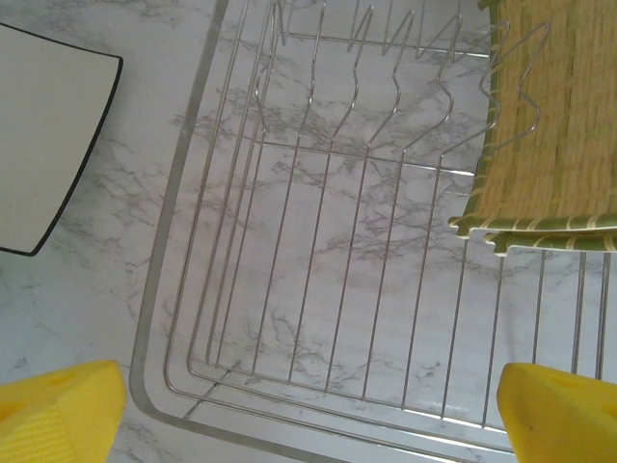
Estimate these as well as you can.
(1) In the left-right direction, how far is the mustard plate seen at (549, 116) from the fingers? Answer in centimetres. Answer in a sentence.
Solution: In the left-right direction, the mustard plate seen at (549, 116) is displaced from the claw by 16.5 cm to the right.
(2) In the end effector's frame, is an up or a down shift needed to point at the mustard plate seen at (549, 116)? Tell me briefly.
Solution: Move the gripper up.
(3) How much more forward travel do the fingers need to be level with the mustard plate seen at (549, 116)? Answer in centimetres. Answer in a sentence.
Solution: The mustard plate seen at (549, 116) lies ahead of the gripper tips, along the gripper axis, by 20.4 cm.
